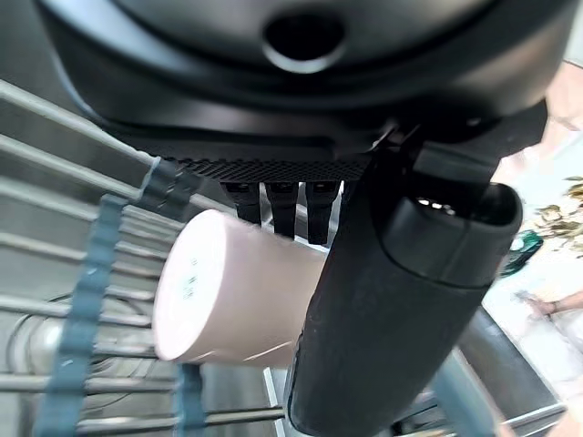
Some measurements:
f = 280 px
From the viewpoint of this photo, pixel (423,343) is 0.07 m away.
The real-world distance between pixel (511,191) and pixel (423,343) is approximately 0.04 m.
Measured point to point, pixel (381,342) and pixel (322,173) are 0.05 m apart.
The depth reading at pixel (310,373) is 0.10 m.
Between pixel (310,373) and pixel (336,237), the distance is 0.05 m.
